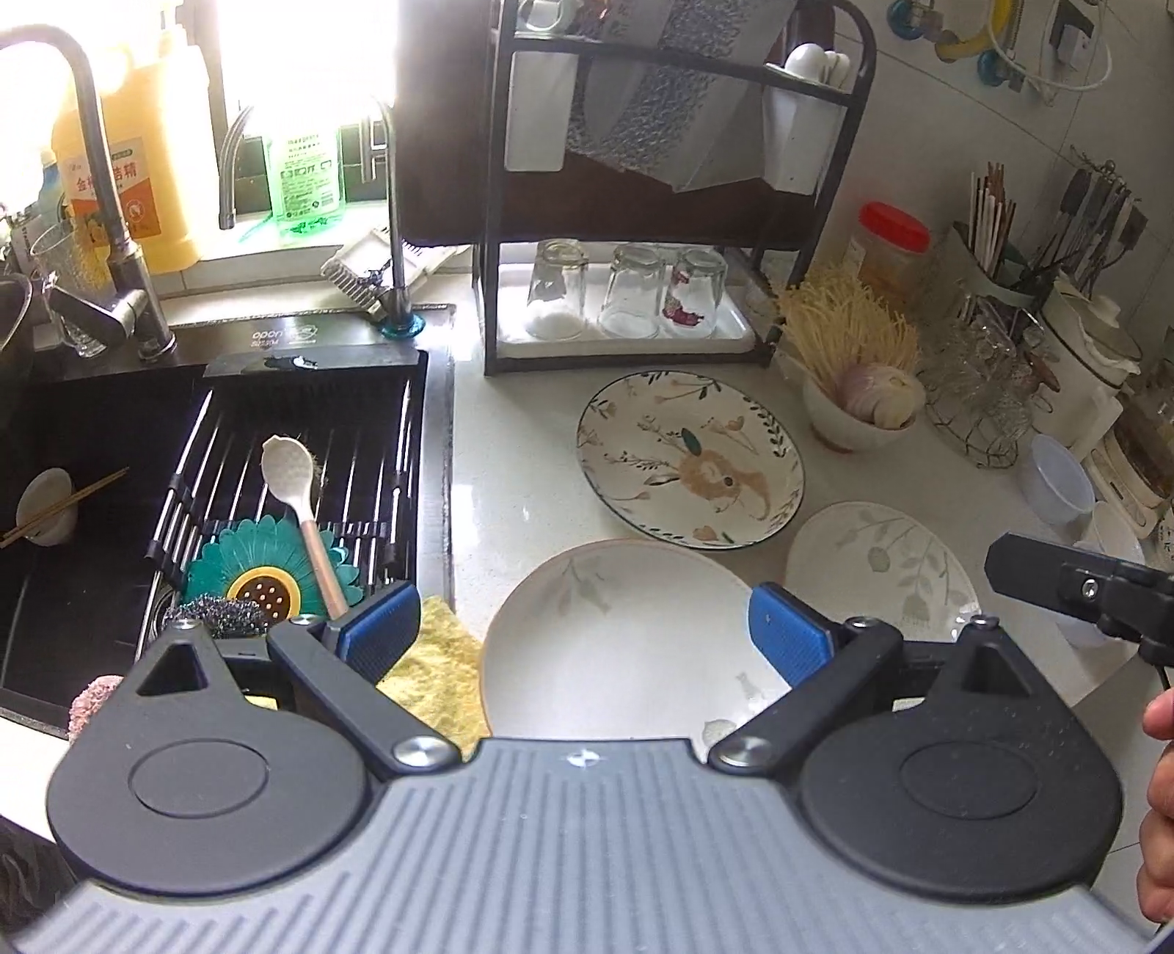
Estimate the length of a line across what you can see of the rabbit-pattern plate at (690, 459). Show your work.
Real size: about 18.5 cm
Edge pixels: (577, 425), (802, 495)
Size in pixels = sqrt((802 - 577)^2 + (495 - 425)^2) = 236 px
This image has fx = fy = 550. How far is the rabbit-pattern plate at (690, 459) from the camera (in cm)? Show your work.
Depth = focal length * real size / size in pixels = 550 * 18.5 / 236 = 43.1 cm
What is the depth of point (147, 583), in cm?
37.2
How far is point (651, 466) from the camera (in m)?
0.432
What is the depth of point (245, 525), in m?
0.434
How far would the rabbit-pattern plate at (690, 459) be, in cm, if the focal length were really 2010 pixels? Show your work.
Depth = focal length * real size / size in pixels = 2010 * 18.5 / 236 = 157.6 cm
